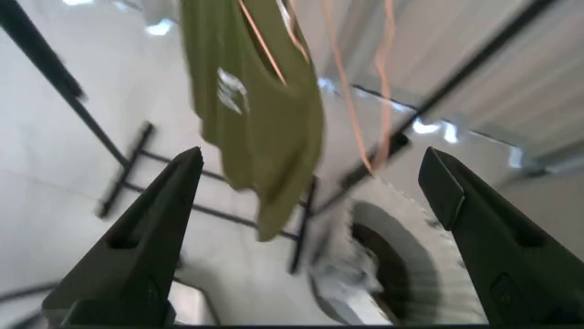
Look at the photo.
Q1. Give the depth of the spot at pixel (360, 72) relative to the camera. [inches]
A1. 53.4 in.

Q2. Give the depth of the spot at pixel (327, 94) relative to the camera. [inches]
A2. 57.7 in.

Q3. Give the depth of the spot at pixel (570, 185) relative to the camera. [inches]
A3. 45.1 in.

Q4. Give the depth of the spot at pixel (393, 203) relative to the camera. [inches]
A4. 34.7 in.

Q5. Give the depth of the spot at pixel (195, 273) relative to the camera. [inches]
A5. 41.3 in.

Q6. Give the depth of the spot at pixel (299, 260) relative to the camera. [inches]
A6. 44.4 in.

